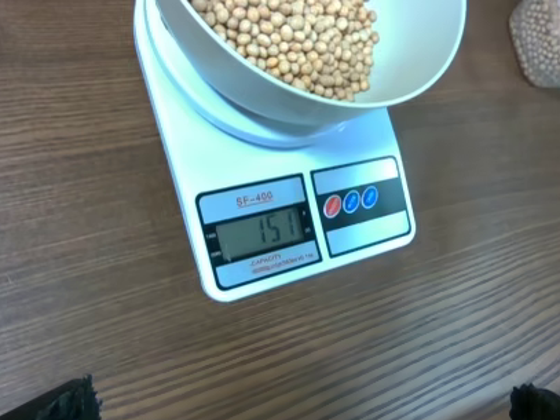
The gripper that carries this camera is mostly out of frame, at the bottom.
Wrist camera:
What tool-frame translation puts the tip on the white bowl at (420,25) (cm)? 6.0 cm right / 7.5 cm up / 21.8 cm forward.
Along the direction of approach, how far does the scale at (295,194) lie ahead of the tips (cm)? 18.6 cm.
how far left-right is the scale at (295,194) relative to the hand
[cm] 1.3 cm left.
